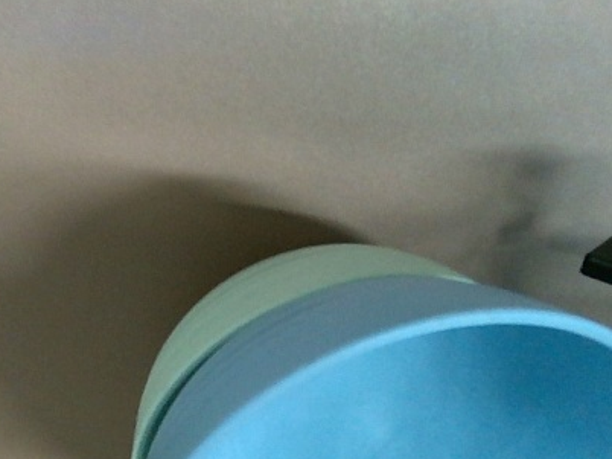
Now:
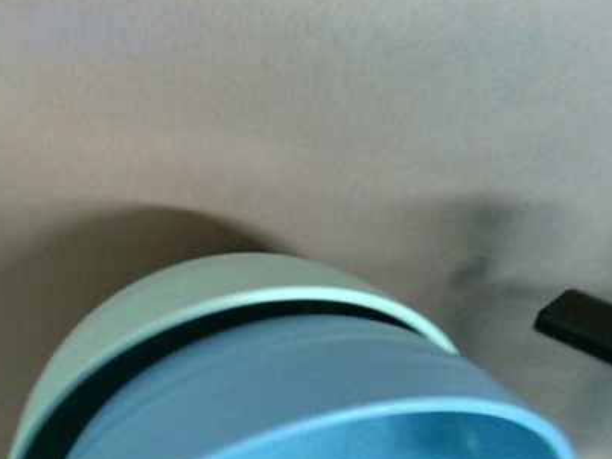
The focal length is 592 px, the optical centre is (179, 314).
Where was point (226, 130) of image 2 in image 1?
[263, 94]
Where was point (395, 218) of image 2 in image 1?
[432, 175]
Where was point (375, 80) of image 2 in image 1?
[407, 35]
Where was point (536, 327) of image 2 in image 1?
[583, 270]
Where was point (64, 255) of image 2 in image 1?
[110, 228]
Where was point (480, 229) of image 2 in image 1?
[518, 182]
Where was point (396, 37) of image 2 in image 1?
out of view
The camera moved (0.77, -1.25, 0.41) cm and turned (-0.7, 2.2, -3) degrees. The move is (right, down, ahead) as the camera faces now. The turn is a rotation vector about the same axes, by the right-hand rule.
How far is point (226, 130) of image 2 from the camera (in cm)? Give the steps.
Match in image 1: (263, 94)
Lens distortion: small
Without the rotation = (263, 94) rotated by (0.7, -2.2, 3) degrees = (252, 91)
Shift in y = 91 - 130 = -39 px
Pixels from centre = 91 - 314 = -223 px
Depth = (focal length × move down - pixels from centre × move ahead) / shift = (592 × (-1.25) - (-223) × 0.41) / (-39) = (-740 - (-91.43)) / (-39) = -648.57 / (-39) = 16.6 cm
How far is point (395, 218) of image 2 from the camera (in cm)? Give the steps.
Match in image 1: (432, 175)
Lens distortion: small
Without the rotation = (432, 175) rotated by (0.7, -2.2, 3) degrees = (413, 182)
Shift in y = 182 - 218 = -36 px
Pixels from centre = 182 - 314 = -132 px
Depth = (focal length × move down - pixels from centre × move ahead) / shift = (592 × (-1.25) - (-132) × 0.41) / (-36) = (-740 - (-54.12)) / (-36) = -685.88 / (-36) = 19.1 cm
